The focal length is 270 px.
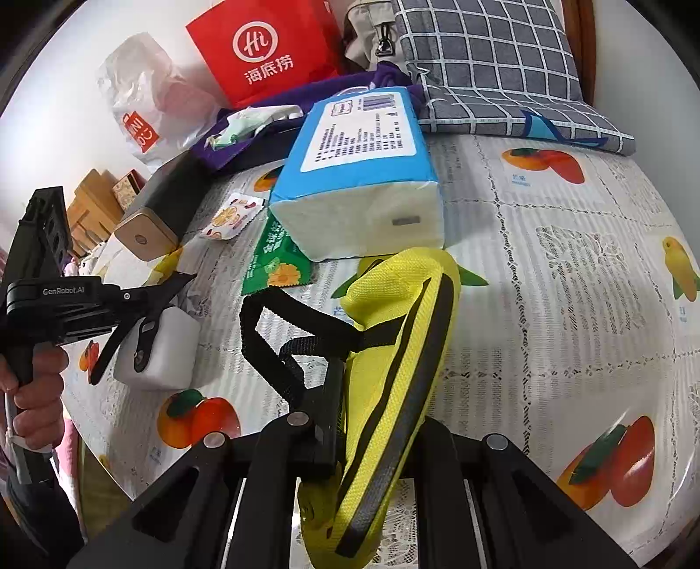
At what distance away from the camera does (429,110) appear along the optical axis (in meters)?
0.212

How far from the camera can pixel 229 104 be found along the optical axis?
39.7 cm

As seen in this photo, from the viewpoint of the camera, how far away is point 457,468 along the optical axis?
0.056 m

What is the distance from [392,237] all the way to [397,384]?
0.334 ft

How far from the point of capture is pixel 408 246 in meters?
0.157

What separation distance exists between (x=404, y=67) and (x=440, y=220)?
33.1cm

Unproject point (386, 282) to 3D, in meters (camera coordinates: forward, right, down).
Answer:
(0.102, 0.011, -0.006)

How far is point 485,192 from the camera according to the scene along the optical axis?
0.172 metres

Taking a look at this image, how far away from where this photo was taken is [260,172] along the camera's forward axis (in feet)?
0.888

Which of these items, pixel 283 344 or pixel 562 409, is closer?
pixel 562 409

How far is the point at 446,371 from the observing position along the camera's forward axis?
12.1 centimetres

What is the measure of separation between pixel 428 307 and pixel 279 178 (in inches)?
4.61

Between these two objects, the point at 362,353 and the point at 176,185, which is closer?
the point at 362,353

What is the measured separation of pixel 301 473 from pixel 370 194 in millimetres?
118

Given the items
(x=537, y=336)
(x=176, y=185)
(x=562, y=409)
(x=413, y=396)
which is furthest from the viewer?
(x=176, y=185)

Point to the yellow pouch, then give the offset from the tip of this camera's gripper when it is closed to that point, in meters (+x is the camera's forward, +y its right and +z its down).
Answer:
(393, 372), offset (-0.060, 0.009, -0.016)

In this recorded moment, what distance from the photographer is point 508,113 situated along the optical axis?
18.8cm

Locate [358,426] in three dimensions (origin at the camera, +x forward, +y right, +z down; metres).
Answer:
(0.077, 0.001, 0.040)
